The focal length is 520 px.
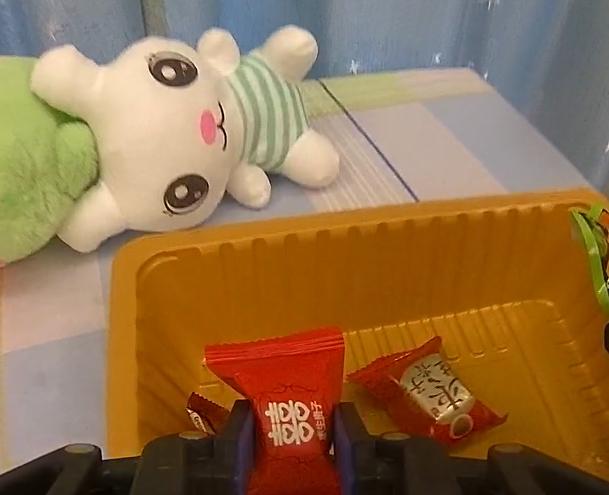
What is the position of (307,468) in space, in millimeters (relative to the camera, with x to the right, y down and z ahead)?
(1, 62, 138)

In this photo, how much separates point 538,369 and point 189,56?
275 mm

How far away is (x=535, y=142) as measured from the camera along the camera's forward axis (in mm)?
433

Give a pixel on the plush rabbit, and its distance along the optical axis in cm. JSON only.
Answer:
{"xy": [185, 138], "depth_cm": 29.2}

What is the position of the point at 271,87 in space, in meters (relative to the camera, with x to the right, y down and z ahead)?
(-0.022, -0.108, 0.339)

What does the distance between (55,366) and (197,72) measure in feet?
0.623

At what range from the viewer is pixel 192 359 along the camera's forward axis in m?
0.261

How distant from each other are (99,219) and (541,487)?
11.13 inches

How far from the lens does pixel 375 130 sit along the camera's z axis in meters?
0.431

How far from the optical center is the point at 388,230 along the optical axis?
0.256 m

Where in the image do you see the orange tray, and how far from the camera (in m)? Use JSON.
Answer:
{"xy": [450, 262], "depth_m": 0.274}

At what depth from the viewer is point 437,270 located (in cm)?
27.5

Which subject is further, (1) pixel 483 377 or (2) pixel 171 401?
(1) pixel 483 377

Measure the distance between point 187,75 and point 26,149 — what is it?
10.2 centimetres

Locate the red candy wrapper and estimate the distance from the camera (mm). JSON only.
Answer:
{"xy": [289, 395], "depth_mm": 149}

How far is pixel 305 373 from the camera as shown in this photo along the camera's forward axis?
0.154 metres

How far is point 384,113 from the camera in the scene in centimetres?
45.2

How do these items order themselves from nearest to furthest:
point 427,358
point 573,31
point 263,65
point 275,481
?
point 275,481, point 427,358, point 263,65, point 573,31

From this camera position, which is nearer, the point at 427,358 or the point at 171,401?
the point at 171,401

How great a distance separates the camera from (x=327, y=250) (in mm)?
255
